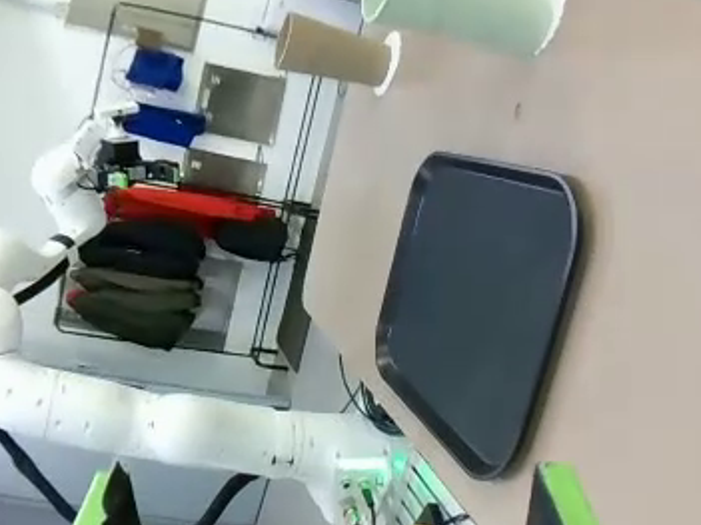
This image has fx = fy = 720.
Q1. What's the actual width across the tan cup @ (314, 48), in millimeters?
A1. 72

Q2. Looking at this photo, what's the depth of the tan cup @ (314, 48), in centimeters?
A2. 96.2

